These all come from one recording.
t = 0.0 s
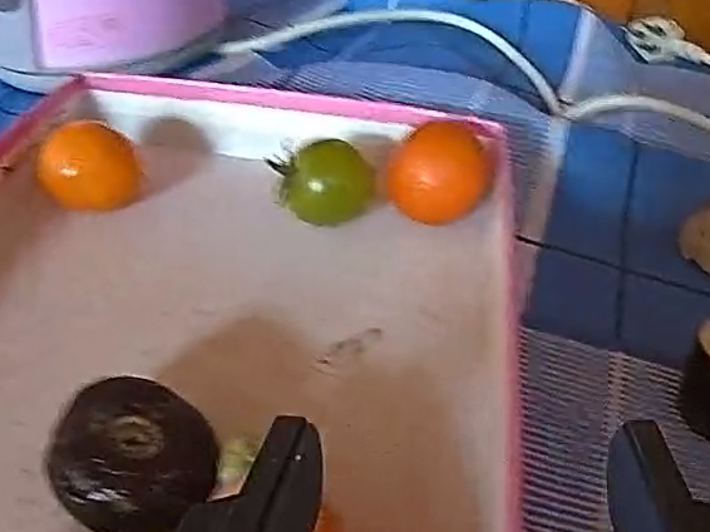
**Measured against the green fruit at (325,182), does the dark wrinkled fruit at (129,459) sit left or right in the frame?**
Left

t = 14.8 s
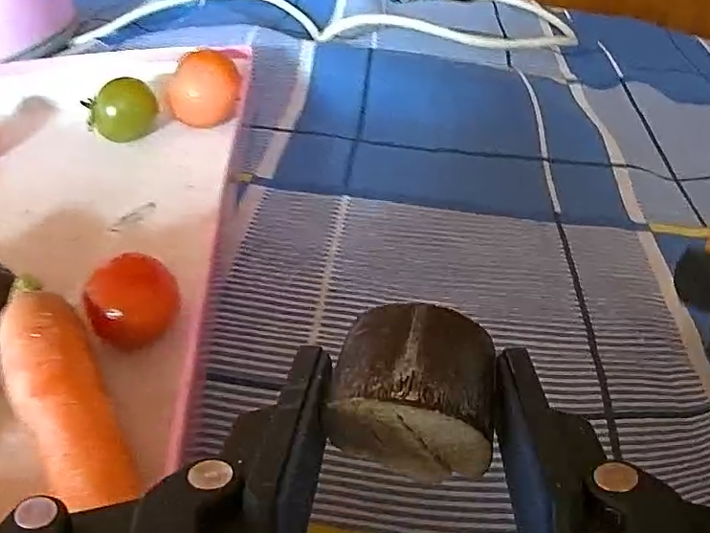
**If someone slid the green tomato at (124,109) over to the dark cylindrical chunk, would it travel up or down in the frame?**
Down

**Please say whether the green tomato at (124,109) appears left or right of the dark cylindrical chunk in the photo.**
Left

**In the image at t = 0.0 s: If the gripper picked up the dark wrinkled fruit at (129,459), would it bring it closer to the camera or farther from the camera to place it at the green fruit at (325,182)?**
Farther

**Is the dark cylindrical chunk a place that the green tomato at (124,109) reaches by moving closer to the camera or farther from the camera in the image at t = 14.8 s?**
Closer

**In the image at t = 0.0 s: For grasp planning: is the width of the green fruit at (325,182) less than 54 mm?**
Yes

